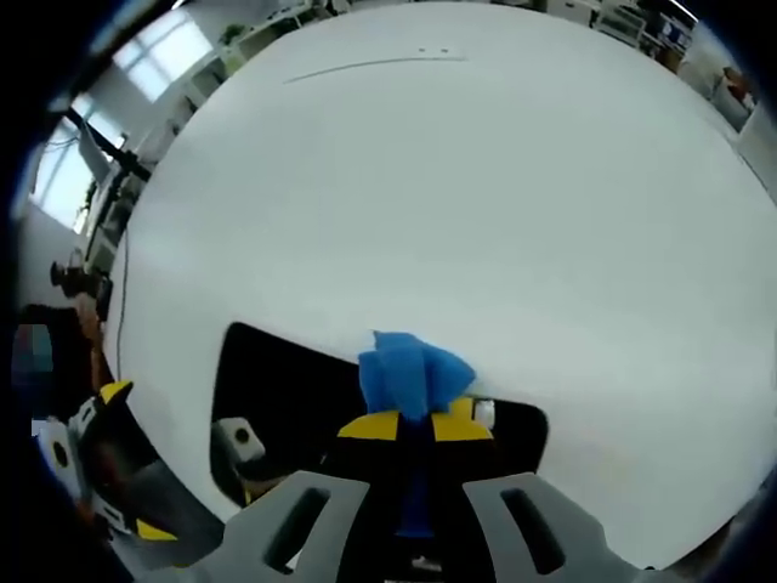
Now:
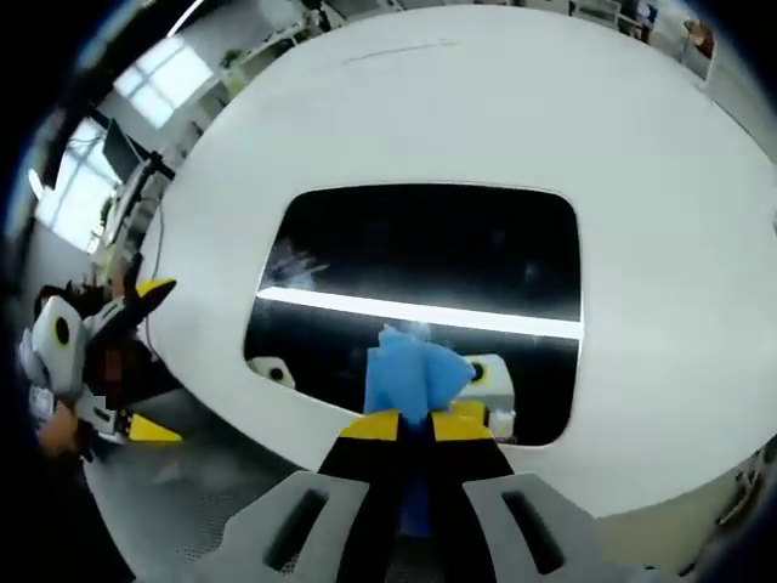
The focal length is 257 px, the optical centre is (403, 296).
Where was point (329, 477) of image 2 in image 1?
on the gripper
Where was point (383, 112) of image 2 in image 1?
[340, 187]
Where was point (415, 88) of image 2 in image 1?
[391, 142]
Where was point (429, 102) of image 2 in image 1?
[403, 179]
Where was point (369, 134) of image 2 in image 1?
[316, 232]
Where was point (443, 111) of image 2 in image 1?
[420, 204]
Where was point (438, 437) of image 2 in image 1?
on the gripper
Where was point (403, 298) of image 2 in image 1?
hidden
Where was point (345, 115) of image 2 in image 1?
[295, 180]
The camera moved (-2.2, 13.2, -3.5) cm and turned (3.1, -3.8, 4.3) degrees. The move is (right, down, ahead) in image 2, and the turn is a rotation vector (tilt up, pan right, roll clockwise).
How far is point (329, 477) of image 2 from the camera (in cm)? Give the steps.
In image 1: it moves with the camera, so can't triangulate
Depth by eye ≈ 6.0 cm
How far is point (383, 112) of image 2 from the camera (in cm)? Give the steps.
In image 1: (340, 187)
Lens distortion: too large to triangulate
Depth by eye ≈ 23.3 cm
